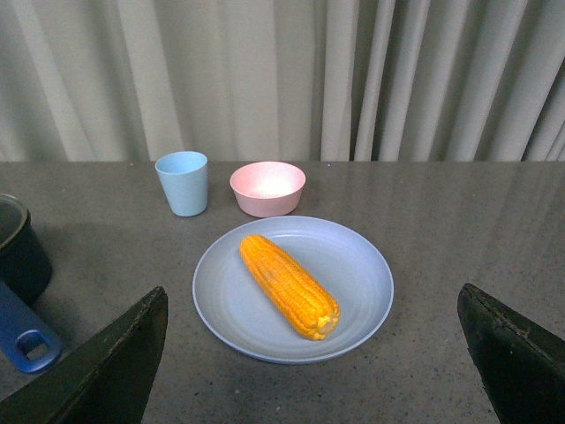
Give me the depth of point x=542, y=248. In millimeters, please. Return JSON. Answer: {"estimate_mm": 491}
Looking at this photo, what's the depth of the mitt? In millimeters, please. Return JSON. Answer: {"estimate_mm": null}
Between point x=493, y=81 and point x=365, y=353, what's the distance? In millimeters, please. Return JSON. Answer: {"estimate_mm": 545}
